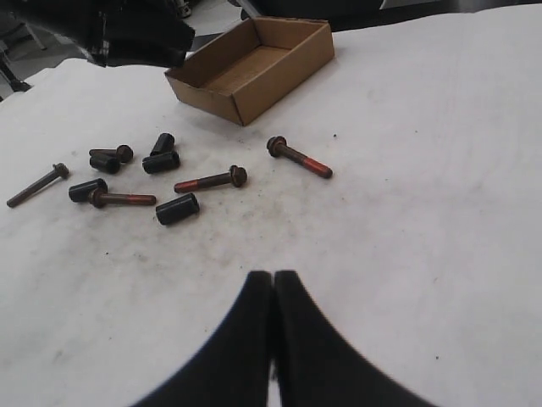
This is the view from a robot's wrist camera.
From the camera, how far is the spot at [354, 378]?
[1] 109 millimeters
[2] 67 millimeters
2
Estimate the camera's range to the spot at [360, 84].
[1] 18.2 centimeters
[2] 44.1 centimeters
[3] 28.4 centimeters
2
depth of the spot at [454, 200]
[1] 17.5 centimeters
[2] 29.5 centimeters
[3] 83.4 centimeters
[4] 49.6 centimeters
2
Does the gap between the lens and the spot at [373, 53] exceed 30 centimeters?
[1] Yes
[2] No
1
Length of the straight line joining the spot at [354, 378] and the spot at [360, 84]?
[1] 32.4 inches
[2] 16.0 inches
2
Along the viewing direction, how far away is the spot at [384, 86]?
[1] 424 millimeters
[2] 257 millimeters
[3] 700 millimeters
1
